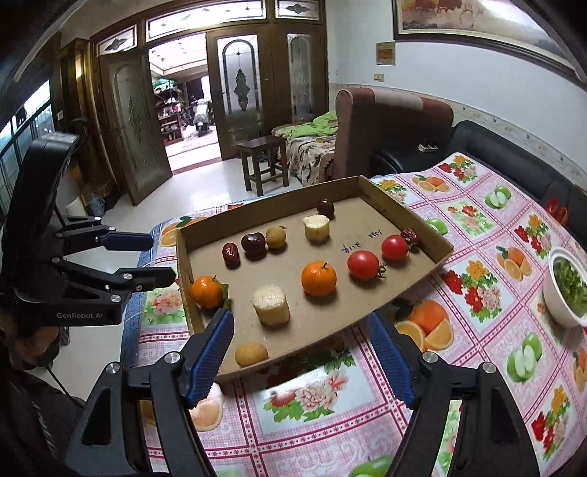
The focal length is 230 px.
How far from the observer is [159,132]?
2.130 meters

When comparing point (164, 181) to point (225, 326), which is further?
point (164, 181)

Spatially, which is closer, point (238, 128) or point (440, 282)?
point (440, 282)

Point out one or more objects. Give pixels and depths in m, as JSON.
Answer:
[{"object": "wooden stool", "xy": [262, 142], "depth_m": 1.763}, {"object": "leafy mandarin", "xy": [207, 292], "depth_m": 0.207}, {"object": "shallow cardboard tray", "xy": [185, 264], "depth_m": 0.243}]

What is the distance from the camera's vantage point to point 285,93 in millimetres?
2519

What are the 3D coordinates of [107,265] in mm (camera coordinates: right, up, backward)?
(-1551, -104, -1332)

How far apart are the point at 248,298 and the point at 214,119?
3014 millimetres

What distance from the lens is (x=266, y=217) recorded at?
325 mm

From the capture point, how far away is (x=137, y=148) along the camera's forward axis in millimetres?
1889

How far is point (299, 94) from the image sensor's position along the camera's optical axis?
262.5 cm

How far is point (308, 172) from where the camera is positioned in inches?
71.67

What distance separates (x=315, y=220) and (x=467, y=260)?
230 mm

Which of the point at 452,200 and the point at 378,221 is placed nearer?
the point at 378,221

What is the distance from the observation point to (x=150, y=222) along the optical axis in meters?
1.814

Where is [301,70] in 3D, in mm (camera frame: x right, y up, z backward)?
(27, 2498, -2363)

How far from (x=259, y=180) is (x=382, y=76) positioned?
1.800 metres

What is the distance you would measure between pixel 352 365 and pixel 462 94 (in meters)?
2.020

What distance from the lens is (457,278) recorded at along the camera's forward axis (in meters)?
0.243
